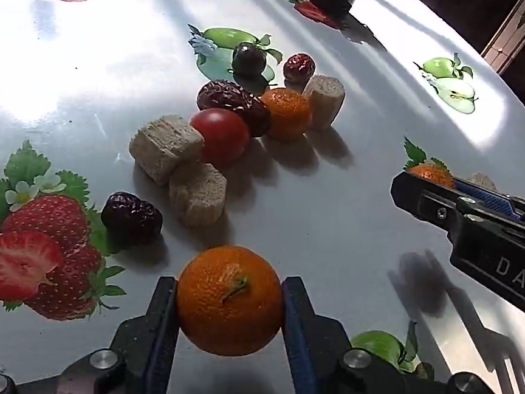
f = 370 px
Q1. I'm about to grab the orange at (228, 301). How wide is it?
A1. 3.2 centimeters

Q2. Distance of the desk at (1, 65) from the lens?
A2. 20.2 centimeters

Q3. What is the depth value of the orange at (228, 301)?
A3. 10.1 centimeters

